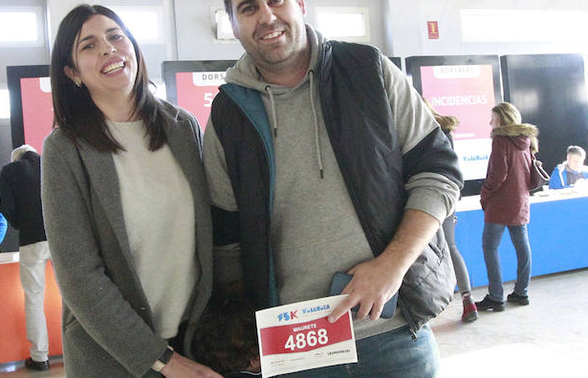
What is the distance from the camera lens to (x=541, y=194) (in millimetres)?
5895

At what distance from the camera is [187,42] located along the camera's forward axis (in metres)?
7.37

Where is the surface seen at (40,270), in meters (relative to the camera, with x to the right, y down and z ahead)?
(-1.65, 0.53, 3.60)

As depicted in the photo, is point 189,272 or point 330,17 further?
point 330,17

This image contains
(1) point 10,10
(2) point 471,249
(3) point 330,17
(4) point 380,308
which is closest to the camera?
(4) point 380,308

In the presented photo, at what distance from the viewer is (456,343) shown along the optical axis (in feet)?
12.2

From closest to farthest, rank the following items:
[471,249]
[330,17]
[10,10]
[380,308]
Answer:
[380,308] → [471,249] → [10,10] → [330,17]

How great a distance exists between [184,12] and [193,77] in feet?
6.14

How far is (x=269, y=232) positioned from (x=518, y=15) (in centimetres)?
916

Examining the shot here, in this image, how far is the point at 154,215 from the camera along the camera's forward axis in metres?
1.13

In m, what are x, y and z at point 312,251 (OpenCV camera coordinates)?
(0.03, 0.12, 1.14)

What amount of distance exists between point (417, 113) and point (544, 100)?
24.6ft

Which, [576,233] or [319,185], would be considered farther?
[576,233]

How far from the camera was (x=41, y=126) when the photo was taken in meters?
5.43

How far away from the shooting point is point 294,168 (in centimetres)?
116

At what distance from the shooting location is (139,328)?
1052 millimetres

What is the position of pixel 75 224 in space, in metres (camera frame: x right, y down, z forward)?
(-0.42, 0.07, 1.06)

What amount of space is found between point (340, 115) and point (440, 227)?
318 mm

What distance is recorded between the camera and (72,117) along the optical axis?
1154 mm

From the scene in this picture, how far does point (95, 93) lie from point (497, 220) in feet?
12.7

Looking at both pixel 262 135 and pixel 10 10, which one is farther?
pixel 10 10

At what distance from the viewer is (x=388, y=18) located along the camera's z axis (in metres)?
8.20

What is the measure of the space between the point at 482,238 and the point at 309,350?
155 inches
